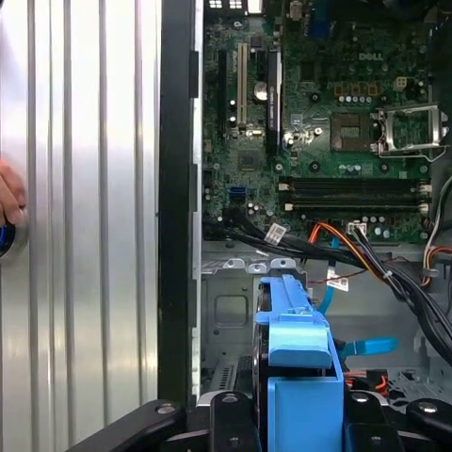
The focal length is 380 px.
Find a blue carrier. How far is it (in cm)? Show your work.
Location: (295, 339)
Edges: (272, 367), (338, 361)
Span in pixels = sqrt((338 - 272)^2 + (367 - 361)^2) = 66 px
Physical span: about 2.0 cm
Distance from the camera = focal length * physical span / span in pixels = 380 * 2.0 / 66 = 11.5 cm
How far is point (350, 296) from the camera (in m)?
0.420
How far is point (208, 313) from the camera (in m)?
0.412
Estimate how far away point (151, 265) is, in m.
0.419
